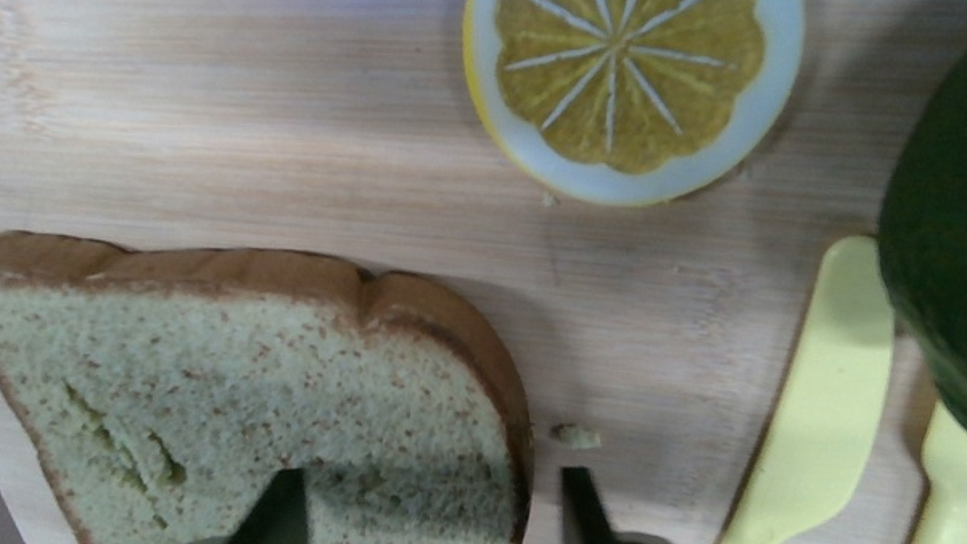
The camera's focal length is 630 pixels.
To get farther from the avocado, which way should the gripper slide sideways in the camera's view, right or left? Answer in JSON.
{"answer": "left"}
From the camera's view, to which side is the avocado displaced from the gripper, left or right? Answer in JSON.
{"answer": "right"}
